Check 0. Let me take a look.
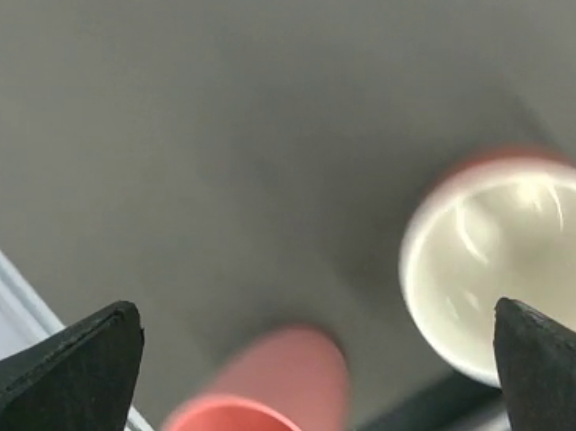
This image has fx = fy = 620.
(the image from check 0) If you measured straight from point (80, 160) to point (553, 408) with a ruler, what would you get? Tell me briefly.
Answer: 328 mm or so.
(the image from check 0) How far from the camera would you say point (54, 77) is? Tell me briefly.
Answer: I'd say 368 mm.
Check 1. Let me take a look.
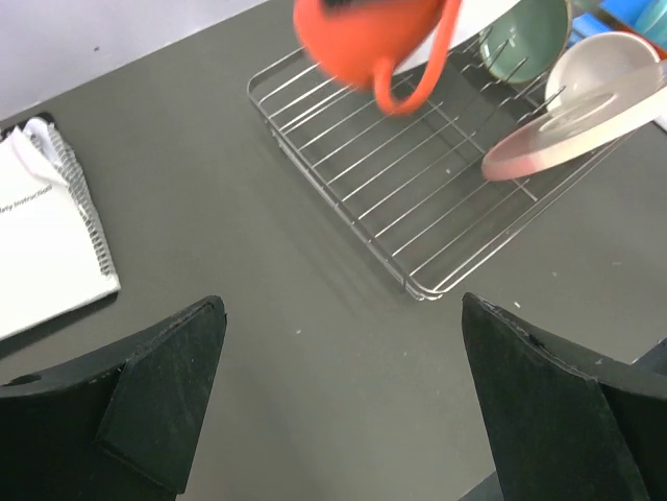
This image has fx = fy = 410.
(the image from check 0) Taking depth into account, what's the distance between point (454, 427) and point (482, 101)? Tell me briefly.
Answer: Looks like 189 mm.
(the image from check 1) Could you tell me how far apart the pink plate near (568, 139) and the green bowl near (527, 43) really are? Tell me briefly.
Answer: Best guess: 240 mm.
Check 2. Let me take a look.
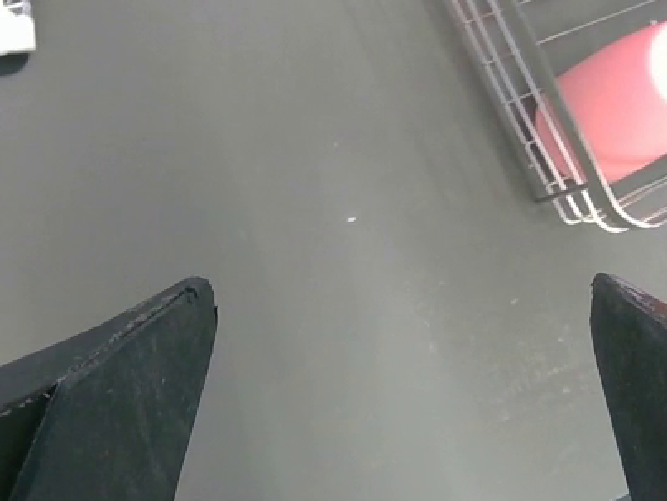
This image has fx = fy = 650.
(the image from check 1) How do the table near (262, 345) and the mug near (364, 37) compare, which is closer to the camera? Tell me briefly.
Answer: That would be the mug.
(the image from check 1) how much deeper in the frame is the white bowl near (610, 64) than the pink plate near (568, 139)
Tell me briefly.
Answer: That's about 116 mm.
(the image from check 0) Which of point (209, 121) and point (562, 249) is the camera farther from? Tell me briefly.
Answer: It would be point (209, 121).
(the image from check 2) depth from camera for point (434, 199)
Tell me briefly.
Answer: Point (434, 199) sits about 420 mm away.
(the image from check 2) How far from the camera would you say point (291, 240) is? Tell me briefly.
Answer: Somewhere near 406 mm.
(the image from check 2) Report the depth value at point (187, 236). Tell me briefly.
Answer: I'd estimate 399 mm.
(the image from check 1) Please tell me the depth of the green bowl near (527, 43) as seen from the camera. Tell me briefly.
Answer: Its depth is about 505 mm.
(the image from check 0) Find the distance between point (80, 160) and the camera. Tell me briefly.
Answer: 377 mm from the camera.
